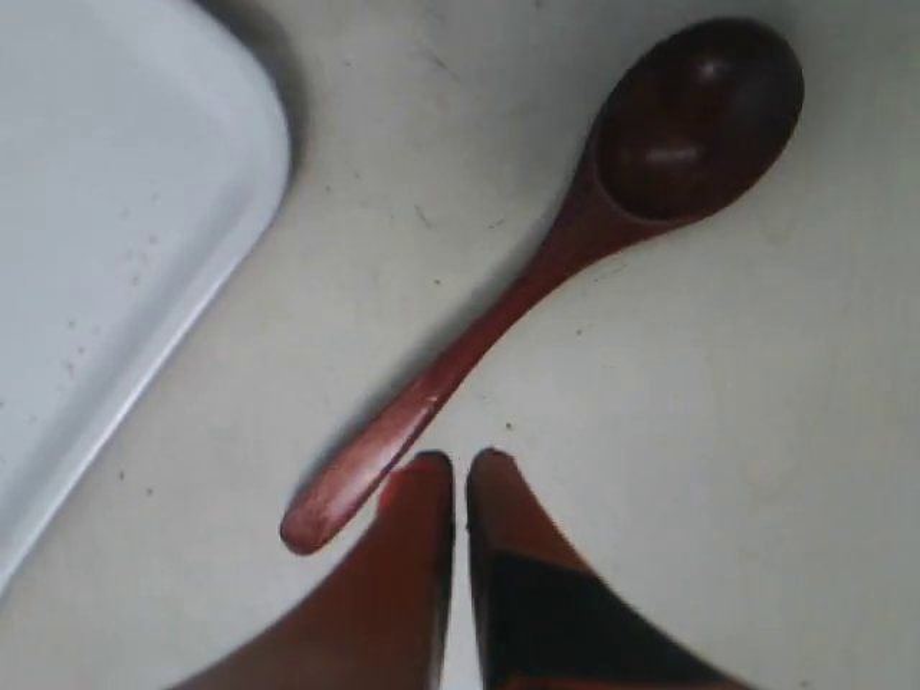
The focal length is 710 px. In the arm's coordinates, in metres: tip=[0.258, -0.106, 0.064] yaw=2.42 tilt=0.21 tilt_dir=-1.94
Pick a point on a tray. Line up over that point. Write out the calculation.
Tray: pixel (145, 147)
Spot straight below the gripper: (483, 389)
Gap right in the image ≈ -0.089 m
Gap up in the image ≈ 0.064 m
Image right, in the arm's axes = (cos(yaw), sin(yaw)) = (cos(2.42), sin(2.42)) = (-0.751, 0.661)
Image up, in the arm's axes = (-sin(yaw), cos(yaw)) = (-0.661, -0.751)
Move = gap right · image right + gap up · image up = -0.089 · (-0.751, 0.661) + 0.064 · (-0.661, -0.751) = (0.025, -0.107) m
Goal = tip + move = (0.258, -0.106) + (0.025, -0.107) = (0.283, -0.213) m
Length of the move = √(0.025² + (-0.107)²) = 0.110 m
Lined up already (within 0.02 m)? 0.110 ≥ 0.02, so no
